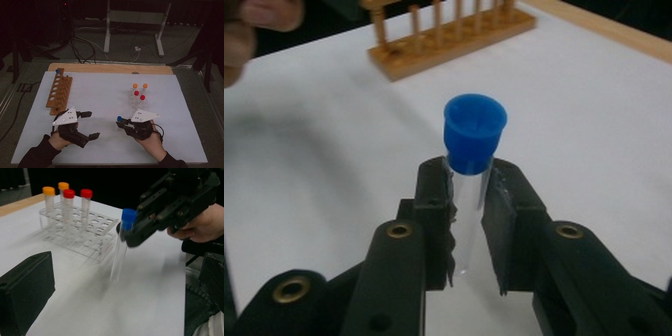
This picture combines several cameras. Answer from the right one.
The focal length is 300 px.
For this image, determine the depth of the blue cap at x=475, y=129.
0.066 m.
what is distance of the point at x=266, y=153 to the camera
0.291 m.
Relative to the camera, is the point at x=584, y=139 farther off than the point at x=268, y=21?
Yes.
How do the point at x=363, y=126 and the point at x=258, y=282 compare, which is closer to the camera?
The point at x=258, y=282.
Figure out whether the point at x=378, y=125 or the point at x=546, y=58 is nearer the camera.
The point at x=378, y=125.
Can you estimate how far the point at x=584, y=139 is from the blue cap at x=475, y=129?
0.261 m.
